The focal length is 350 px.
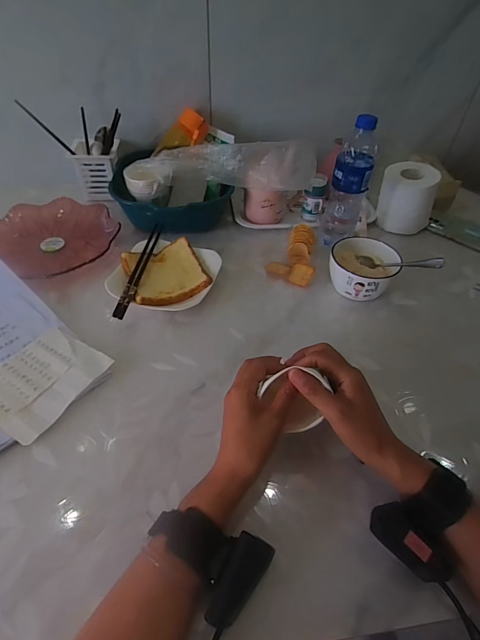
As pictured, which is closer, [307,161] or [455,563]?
[455,563]

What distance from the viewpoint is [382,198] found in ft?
2.179

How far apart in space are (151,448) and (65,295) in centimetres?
28.8

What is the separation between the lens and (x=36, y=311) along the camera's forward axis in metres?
0.514

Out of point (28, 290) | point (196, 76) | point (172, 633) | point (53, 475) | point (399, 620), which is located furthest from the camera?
point (196, 76)

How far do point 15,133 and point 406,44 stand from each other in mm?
763

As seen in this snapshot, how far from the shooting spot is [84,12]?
59.9 centimetres

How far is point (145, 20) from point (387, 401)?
745mm

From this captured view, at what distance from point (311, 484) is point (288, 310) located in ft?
0.838

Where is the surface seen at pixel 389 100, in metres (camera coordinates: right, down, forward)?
(0.303, -0.445, 0.710)

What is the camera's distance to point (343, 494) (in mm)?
375

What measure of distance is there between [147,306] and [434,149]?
73.2 centimetres

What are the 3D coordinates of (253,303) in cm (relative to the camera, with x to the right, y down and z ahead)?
(2.1, -2.7, 55.5)

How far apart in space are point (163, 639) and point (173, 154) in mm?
636

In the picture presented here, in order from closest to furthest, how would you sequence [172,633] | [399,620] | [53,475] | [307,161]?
1. [172,633]
2. [399,620]
3. [53,475]
4. [307,161]

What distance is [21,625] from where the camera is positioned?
289mm

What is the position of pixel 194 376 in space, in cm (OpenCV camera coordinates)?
(-6.0, 7.5, 46.6)

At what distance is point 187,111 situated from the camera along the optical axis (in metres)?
0.683

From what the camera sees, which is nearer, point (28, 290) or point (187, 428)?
point (187, 428)

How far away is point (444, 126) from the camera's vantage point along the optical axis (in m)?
0.756

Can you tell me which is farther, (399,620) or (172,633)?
(399,620)

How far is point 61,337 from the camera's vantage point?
19.05 inches

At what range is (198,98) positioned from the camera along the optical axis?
2.258 feet
